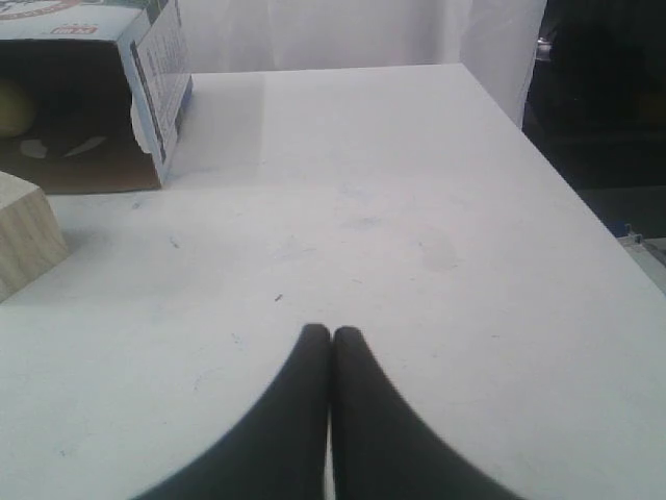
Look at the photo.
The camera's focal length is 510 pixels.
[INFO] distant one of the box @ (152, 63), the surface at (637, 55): the surface at (637, 55)
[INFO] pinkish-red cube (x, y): pinkish-red cube not found
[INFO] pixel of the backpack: can't see any backpack
